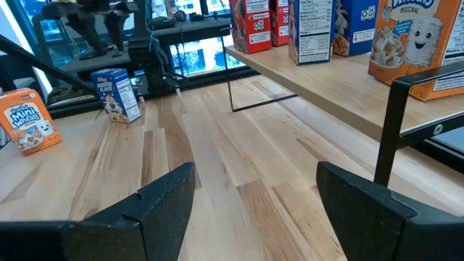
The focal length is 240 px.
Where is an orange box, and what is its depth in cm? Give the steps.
Pixel: (26, 122)
Opposite edges: (10, 91), (40, 149)
Size in pixels = √((40 − 10)² + (149 − 91)²) = 65 px
True size ≈ 12.6 cm
Distance = focal length × true size ÷ size in pixels = 240 × 12.6 ÷ 65 = 46.5 cm
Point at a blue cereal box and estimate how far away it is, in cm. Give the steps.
Pixel: (110, 79)
Opposite edges: (107, 69), (124, 122)
Size in pixels = √((124 − 107)² + (122 − 69)²) = 56 px
True size ≈ 12.6 cm
Distance = focal length × true size ÷ size in pixels = 240 × 12.6 ÷ 56 = 54.0 cm
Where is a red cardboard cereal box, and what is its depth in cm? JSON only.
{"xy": [283, 15], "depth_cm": 38.7}
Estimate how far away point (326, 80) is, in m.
0.239
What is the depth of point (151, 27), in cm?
66.9
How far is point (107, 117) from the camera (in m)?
0.620
